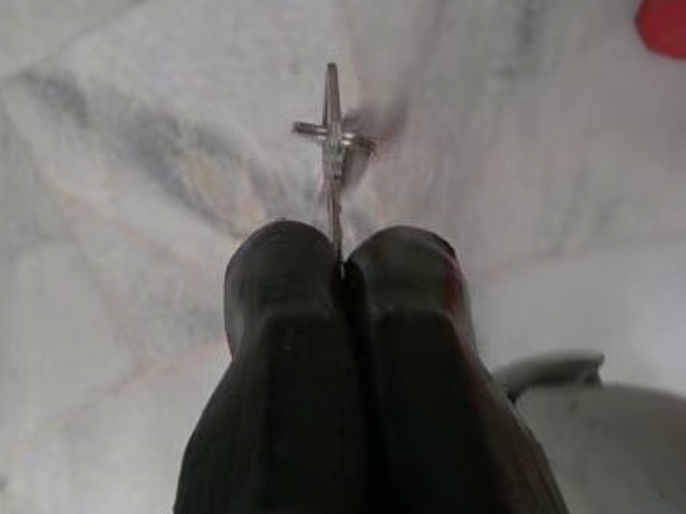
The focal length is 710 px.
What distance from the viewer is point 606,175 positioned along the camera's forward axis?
2.102ft

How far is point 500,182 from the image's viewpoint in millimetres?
642

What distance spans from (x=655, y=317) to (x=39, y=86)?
61.3cm

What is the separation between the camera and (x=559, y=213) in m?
0.64

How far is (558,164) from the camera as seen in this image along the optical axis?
642 millimetres

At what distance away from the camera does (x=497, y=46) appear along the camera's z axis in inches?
25.51

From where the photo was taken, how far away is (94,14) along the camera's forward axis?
66.3 cm

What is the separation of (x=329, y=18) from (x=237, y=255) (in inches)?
23.67

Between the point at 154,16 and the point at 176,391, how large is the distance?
14.14 inches

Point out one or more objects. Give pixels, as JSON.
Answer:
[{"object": "key", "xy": [333, 143]}]

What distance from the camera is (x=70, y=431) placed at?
25.51 inches

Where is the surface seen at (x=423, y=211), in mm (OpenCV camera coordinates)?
(72, -41, 643)

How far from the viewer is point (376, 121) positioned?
0.65 m

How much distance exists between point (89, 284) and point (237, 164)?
0.597 ft

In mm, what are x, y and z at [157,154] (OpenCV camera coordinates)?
(-177, -97, 654)
